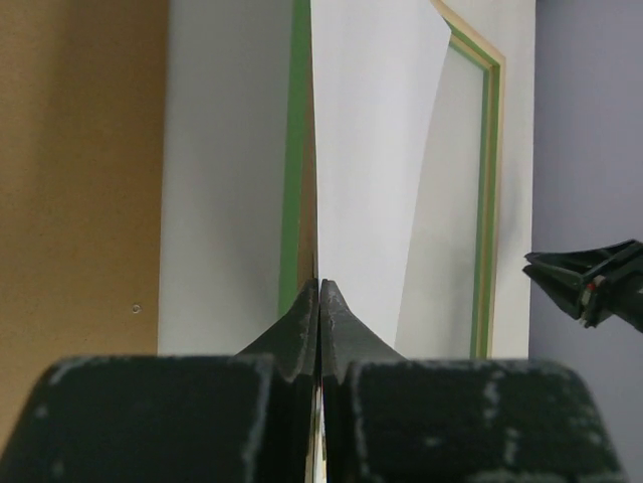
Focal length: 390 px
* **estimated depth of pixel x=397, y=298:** 363 mm
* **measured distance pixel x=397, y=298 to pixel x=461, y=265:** 146 mm
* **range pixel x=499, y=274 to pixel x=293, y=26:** 422 mm
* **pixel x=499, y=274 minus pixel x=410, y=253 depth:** 148 mm
